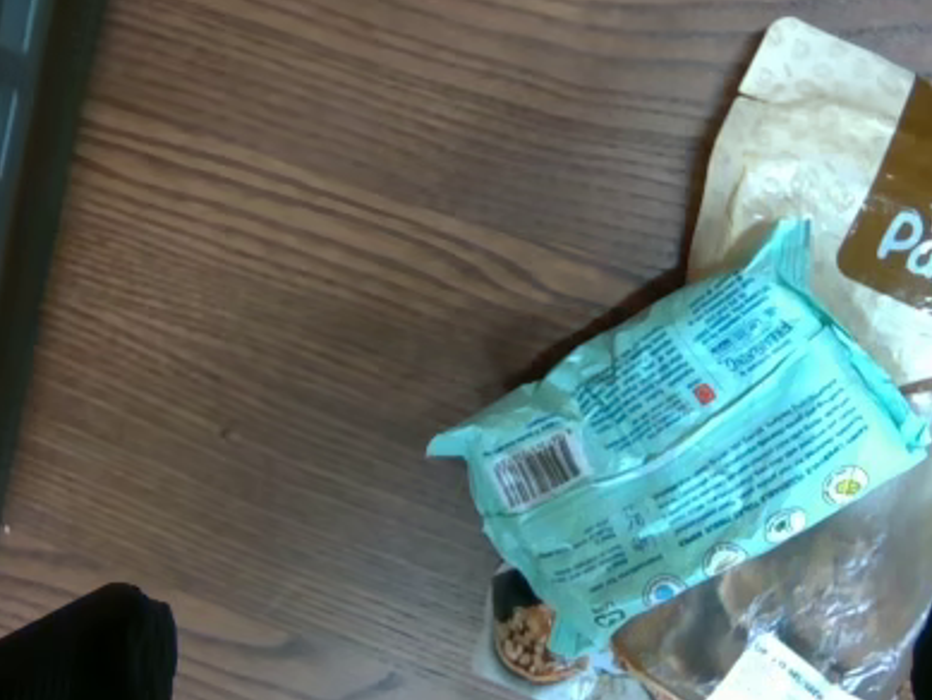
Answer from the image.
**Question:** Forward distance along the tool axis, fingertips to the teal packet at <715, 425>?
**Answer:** 11.4 centimetres or so.

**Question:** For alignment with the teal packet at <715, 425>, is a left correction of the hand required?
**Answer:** nope

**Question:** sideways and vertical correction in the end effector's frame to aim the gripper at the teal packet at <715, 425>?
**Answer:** Go 5.0 centimetres right and 3.9 centimetres down.

